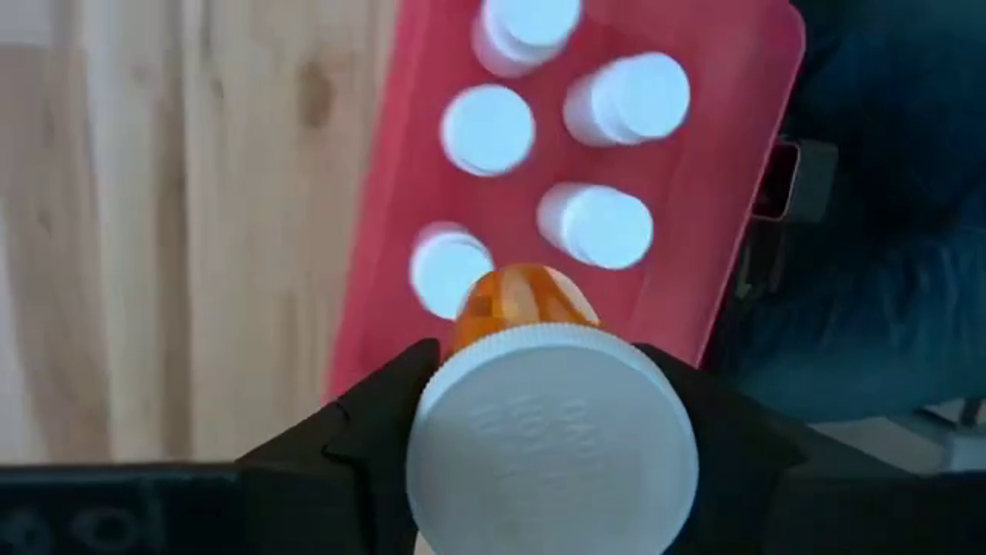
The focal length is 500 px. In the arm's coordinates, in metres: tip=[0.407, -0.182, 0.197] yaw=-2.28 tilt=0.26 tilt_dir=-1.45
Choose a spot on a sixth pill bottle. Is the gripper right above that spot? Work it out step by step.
Sixth pill bottle: at (538, 447)
Where the gripper would land: (542, 368)
Gap right in the image ≈ -0.010 m
Gap up in the image ≈ 0.003 m
Image right, in the arm's axes = (cos(yaw), sin(yaw)) = (cos(-2.28), sin(-2.28)) = (-0.651, -0.759)
Image up, in the arm's axes = (-sin(yaw), cos(yaw)) = (0.759, -0.651)
Move = gap right * image right + gap up * image up = -0.010 * (-0.651, -0.759) + 0.003 * (0.759, -0.651) = (0.009, 0.006) m
Goal = tip + move = (0.407, -0.182) + (0.009, 0.006) = (0.416, -0.176) m
Distance to move = sqrt(0.009^2 + 0.006^2) = 0.011 m
Lined up (within 0.02 m)? 0.011 < 0.02, so yes
